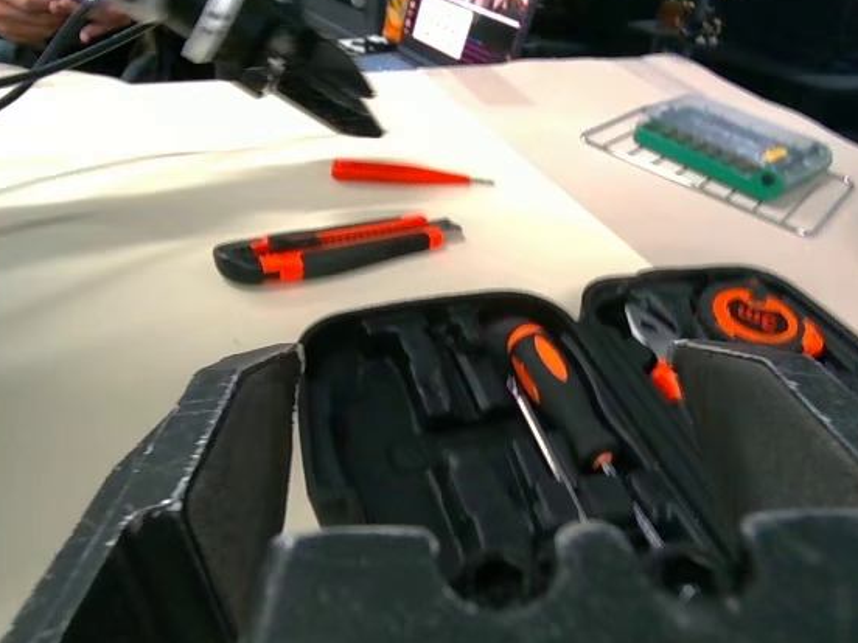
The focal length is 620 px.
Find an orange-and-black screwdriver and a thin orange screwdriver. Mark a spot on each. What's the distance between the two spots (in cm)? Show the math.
Orange-and-black screwdriver: pixel (549, 379), depth: about 26.6 cm
Thin orange screwdriver: pixel (372, 171), depth: about 42.3 cm
Difference in the image plane: about 16.6 cm
Depth difference = 42.3 - 26.6 = 15.7 cm
Total distance = sqrt(difference in the image plane^2 + depth difference^2) = sqrt(16.6^2 + 15.7^2) = 22.8 cm
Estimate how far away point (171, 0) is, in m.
0.31
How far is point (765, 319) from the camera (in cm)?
31.2
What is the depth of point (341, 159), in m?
0.42
